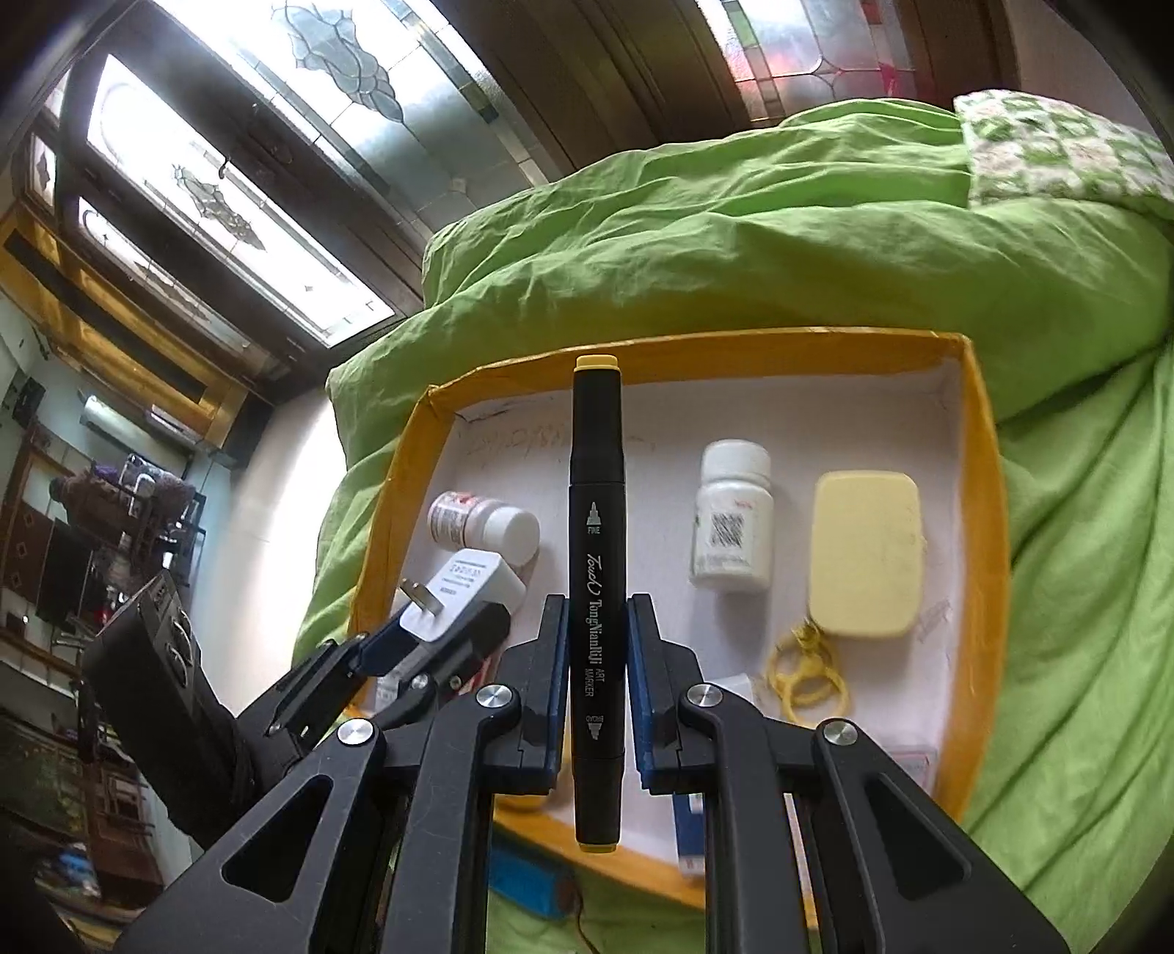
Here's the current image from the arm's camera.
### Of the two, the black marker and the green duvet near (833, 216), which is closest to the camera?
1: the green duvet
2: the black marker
2

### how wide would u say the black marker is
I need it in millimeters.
14 millimetres.

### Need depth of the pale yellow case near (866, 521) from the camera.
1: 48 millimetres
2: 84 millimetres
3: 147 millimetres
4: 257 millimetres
3

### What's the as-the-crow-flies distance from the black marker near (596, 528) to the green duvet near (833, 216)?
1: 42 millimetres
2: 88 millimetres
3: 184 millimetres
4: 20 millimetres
3

